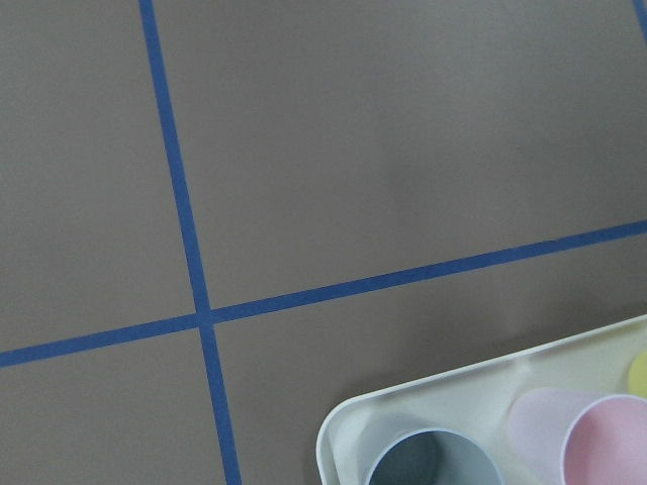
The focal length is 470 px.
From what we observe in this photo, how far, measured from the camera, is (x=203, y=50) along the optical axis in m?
0.350

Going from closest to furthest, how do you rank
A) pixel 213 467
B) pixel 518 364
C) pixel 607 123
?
pixel 213 467
pixel 518 364
pixel 607 123

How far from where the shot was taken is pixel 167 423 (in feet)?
1.024

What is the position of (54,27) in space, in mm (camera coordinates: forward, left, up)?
(341, 197, 159)

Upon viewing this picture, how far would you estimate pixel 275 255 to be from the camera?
33.5cm

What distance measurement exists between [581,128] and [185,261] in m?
0.322

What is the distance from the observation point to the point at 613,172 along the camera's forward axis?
370mm

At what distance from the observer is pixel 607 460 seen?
1.000ft

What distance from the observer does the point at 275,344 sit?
12.86 inches

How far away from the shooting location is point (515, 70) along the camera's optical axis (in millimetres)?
374

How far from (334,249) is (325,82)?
128mm

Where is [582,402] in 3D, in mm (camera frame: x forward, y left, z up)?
(268, -148, -90)

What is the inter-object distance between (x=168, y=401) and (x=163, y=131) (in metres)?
0.189

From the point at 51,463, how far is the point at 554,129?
1.418 feet

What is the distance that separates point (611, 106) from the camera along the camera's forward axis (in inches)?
14.88

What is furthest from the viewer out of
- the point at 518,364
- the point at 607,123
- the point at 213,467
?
the point at 607,123

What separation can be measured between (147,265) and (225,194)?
2.89 inches

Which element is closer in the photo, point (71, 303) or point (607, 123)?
point (71, 303)

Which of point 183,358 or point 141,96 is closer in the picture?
point 183,358

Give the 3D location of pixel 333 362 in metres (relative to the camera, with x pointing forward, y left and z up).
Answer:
(0.329, -0.006, -0.082)

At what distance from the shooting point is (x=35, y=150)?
32.8 cm

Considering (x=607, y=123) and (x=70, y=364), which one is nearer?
(x=70, y=364)

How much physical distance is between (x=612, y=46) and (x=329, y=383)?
35.5cm
